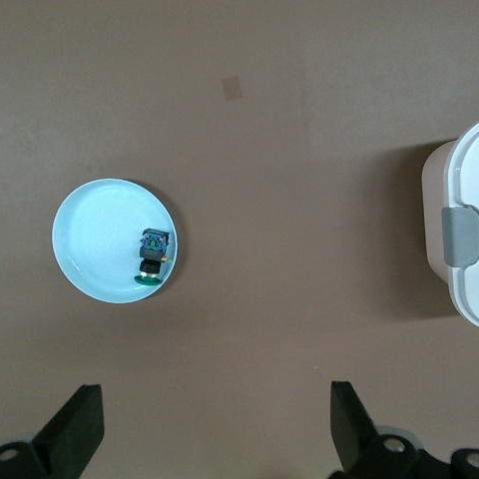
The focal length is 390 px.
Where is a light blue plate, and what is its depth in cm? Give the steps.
Location: (102, 220)
Endpoints: (72, 283), (156, 199)
Size in the image = √((156 - 72)² + (283 - 199)²) = 119 px
True size ≈ 18.2 cm
Depth = focal length × true size / size in the image = 390 × 18.2 / 119 = 59.6 cm
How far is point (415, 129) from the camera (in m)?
0.527
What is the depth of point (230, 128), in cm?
53.8
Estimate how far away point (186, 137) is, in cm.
54.4
